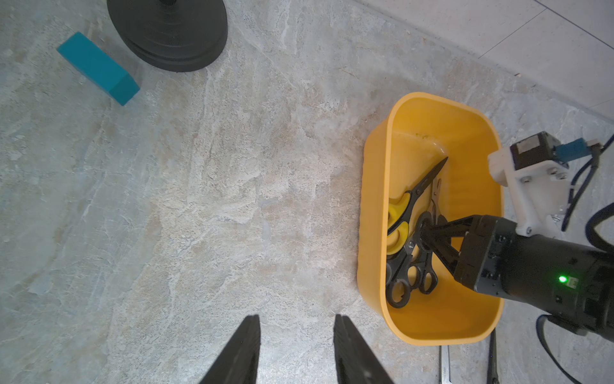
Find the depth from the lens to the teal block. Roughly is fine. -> 19 cm
